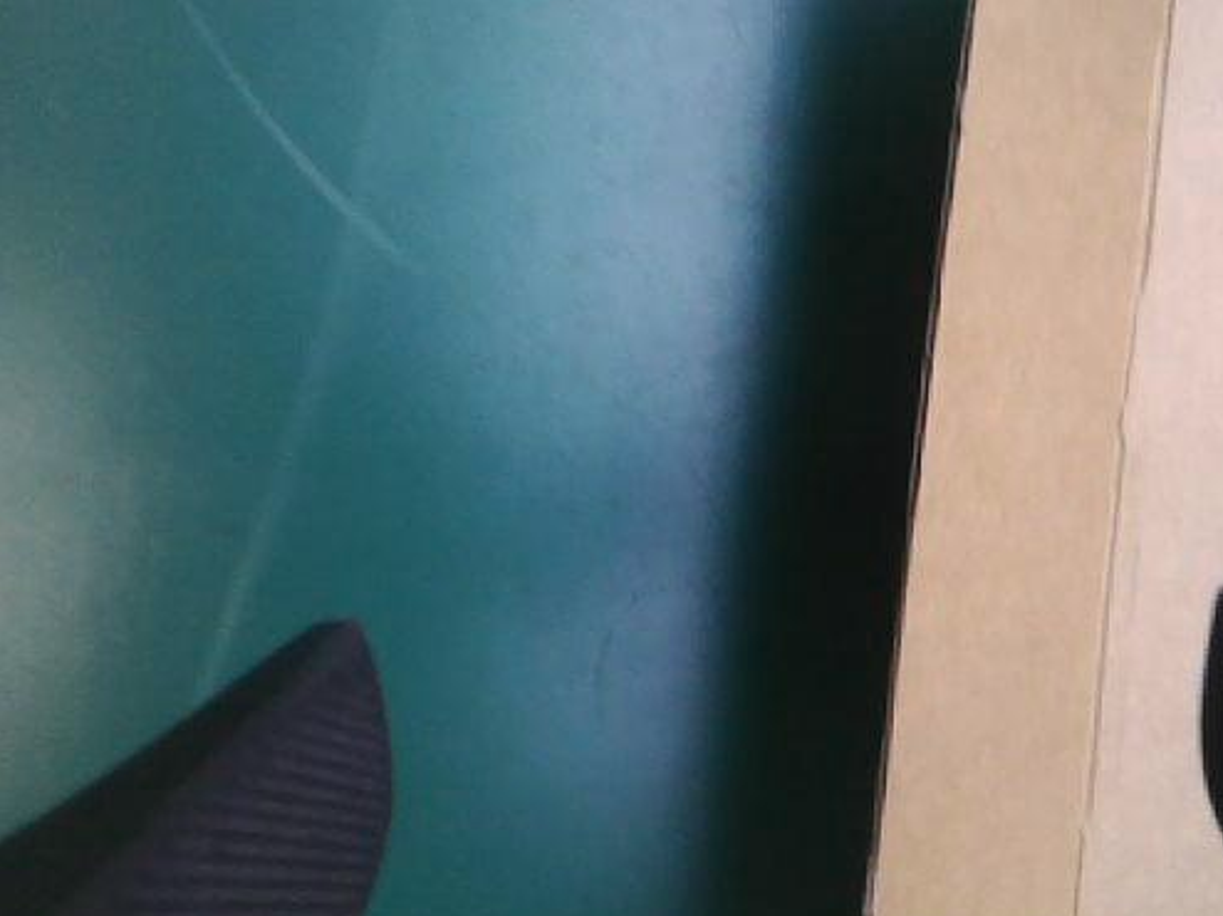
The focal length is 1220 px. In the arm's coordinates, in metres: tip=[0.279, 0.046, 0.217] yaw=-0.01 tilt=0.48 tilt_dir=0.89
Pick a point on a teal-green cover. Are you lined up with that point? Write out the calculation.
Teal-green cover: at (493, 335)
Going straight down, the gripper lands at: (570, 529)
Gap right in the image ~ -0.014 m
Gap up in the image ~ 0.042 m
Image right, in the arm's axes = (cos(yaw), sin(yaw)) = (cos(-0.01), sin(-0.01)) = (1.000, -0.010)
Image up, in the arm's axes = (-sin(yaw), cos(yaw)) = (0.010, 1.000)
Move = gap right * image right + gap up * image up = -0.014 * (1.000, -0.010) + 0.042 * (0.010, 1.000) = (-0.014, 0.042) m
Goal = tip + move = (0.279, 0.046) + (-0.014, 0.042) = (0.265, 0.088) m
Distance to move = sqrt((-0.014)**2 + 0.042**2) = 0.044 m
Lined up (within 0.02 m)? 0.044 >= 0.02, so no
